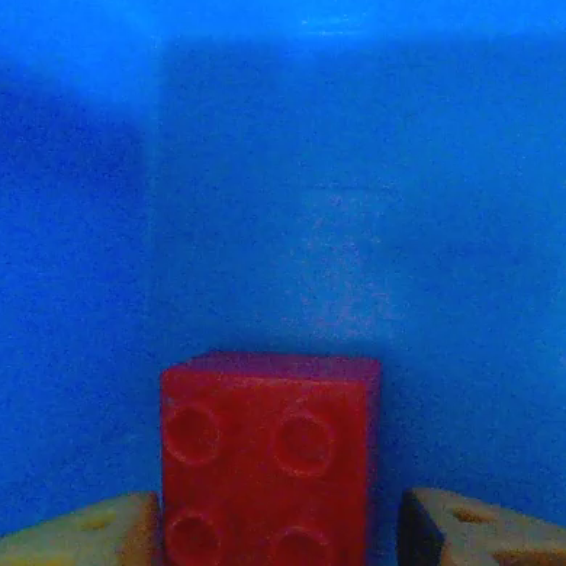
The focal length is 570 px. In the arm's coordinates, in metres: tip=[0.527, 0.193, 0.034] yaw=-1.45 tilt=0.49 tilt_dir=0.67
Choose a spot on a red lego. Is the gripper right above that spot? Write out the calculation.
Red lego: pixel (267, 508)
Spot straight below the gripper: (280, 521)
Error right in the image ≈ 0.000 m
Error up in the image ≈ 0.005 m
Image right, in the arm's axes = (cos(yaw), sin(yaw)) = (cos(-1.45), sin(-1.45)) = (0.121, -0.993)
Image up, in the arm's axes = (-sin(yaw), cos(yaw)) = (0.993, 0.121)
Move = error right × image right + error up × image up = 0.000 × (0.121, -0.993) + 0.005 × (0.993, 0.121) = (0.005, 0.001) m
Target = tip + move = (0.527, 0.193) + (0.005, 0.001) = (0.532, 0.194) m
Distance to move = √(0.005² + 0.001²) = 0.005 m
Lined up (within 0.02 m)? 0.005 < 0.02, so yes
